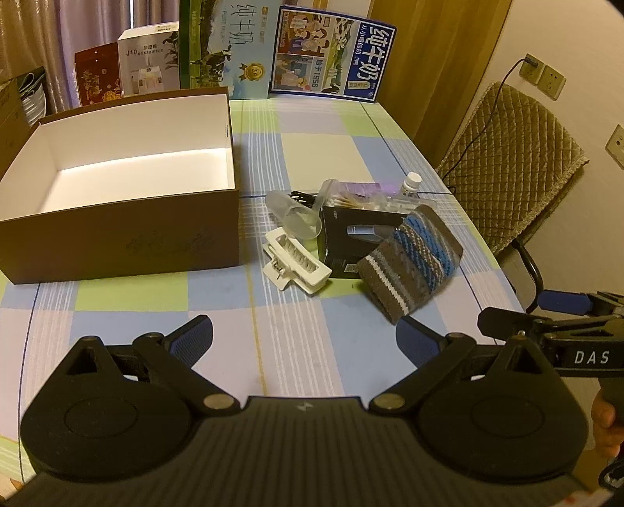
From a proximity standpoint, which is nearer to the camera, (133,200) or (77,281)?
(133,200)

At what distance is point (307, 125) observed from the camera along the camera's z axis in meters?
0.556

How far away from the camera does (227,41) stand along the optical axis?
0.468 metres

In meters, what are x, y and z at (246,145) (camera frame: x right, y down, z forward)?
(-0.103, -0.178, 0.482)

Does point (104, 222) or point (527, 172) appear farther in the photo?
point (527, 172)

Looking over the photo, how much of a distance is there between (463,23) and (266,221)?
34.32 inches

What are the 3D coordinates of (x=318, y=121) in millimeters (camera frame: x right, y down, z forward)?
(29, -265, 574)

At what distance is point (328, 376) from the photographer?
0.868ft

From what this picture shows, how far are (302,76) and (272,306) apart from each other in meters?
0.561

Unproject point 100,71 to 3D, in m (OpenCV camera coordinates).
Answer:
(-0.439, -0.377, 0.420)

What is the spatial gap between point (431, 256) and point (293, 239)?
162 millimetres

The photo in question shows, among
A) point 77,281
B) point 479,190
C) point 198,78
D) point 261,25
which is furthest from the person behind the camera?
point 479,190

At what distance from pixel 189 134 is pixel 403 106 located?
70.9cm

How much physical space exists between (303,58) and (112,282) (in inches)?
23.69

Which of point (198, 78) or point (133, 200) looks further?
point (198, 78)

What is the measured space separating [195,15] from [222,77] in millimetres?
161

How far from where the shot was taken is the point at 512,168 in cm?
68.9

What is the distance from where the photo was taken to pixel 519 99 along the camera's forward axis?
2.015 feet

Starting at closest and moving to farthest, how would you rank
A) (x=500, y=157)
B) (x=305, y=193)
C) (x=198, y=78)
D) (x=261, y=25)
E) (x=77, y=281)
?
(x=77, y=281), (x=305, y=193), (x=261, y=25), (x=198, y=78), (x=500, y=157)

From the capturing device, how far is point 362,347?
11.39 inches

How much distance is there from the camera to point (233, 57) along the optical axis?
0.503 m

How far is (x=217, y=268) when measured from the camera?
0.324 meters

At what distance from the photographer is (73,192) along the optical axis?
1.162ft
